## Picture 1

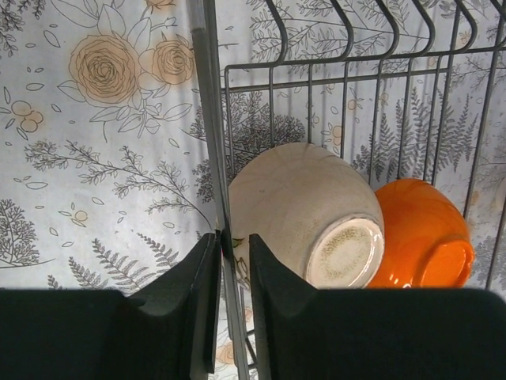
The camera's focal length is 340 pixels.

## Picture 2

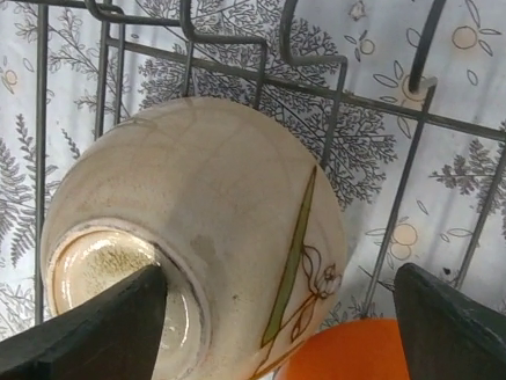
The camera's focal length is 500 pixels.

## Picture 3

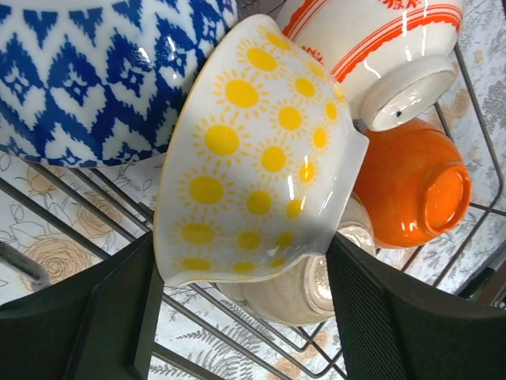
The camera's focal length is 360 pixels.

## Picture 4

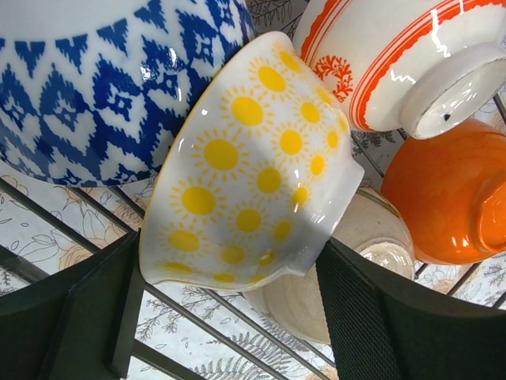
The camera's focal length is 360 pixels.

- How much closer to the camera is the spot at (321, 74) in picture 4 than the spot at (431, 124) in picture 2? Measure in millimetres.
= 28
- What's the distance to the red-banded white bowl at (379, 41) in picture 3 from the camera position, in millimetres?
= 164
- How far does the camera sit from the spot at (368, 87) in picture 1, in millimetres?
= 282
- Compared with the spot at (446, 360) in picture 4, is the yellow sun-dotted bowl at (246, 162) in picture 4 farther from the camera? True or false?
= true
